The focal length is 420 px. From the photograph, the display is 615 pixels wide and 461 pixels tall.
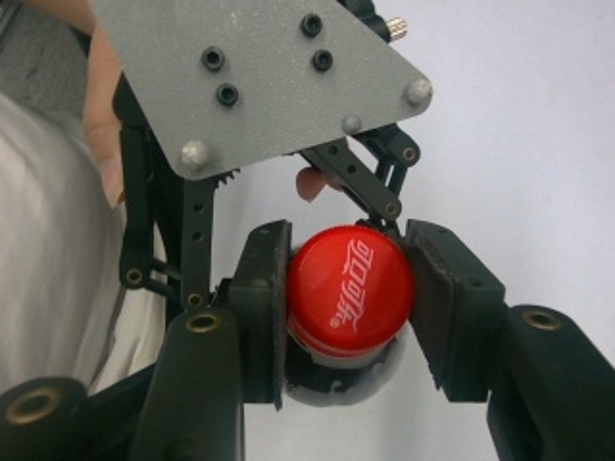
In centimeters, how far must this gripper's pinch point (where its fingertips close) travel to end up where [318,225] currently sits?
20.9

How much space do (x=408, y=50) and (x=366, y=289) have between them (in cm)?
34.8

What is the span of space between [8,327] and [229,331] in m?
0.245

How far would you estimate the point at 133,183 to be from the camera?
0.141 metres

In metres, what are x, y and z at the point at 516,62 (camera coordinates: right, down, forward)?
(0.190, -0.154, 0.377)

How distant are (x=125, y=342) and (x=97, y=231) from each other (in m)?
0.085

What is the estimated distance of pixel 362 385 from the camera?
0.132 m

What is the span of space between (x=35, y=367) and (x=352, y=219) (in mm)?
233

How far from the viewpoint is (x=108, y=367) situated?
0.973 feet

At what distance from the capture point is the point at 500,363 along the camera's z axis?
0.236 ft

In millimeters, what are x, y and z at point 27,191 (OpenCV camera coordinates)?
(-182, -26, 271)

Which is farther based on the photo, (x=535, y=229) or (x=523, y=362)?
(x=535, y=229)

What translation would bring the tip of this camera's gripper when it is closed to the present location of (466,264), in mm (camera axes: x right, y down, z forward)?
(21, 0, -33)

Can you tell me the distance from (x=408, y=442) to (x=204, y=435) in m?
0.266

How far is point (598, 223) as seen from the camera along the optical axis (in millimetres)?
329

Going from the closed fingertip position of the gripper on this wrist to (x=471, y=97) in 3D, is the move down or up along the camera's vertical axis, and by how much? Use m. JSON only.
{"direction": "up", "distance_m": 0.124}

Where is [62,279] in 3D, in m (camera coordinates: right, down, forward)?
(-0.162, 0.032, 0.276)

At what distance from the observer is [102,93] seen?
15.5 cm

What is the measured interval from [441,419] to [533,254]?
14.3cm

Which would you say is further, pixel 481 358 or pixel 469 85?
pixel 469 85

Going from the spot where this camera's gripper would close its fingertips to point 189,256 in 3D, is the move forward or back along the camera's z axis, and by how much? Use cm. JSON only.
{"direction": "forward", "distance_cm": 3.3}

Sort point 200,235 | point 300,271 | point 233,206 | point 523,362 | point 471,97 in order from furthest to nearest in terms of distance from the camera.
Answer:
point 471,97, point 233,206, point 200,235, point 300,271, point 523,362

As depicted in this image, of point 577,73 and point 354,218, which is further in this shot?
point 577,73

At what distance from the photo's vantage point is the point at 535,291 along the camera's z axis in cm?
31.0

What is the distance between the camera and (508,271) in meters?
0.314

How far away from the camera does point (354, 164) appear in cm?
15.7

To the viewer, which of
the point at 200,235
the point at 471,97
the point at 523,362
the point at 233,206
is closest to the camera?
the point at 523,362
